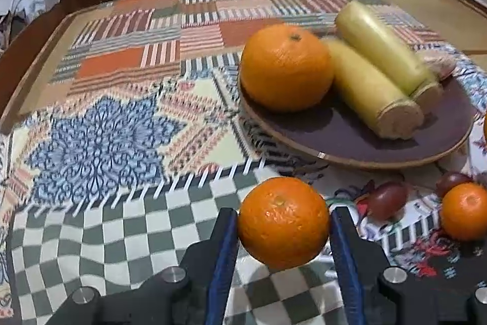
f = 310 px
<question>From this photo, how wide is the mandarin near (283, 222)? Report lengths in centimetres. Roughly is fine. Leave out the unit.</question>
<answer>3</answer>
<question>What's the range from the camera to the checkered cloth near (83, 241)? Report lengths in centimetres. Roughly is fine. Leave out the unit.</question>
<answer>15</answer>
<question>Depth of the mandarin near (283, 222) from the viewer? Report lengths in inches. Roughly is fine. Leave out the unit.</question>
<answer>4</answer>
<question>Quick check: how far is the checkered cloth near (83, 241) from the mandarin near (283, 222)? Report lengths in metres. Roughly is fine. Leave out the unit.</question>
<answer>0.13</answer>
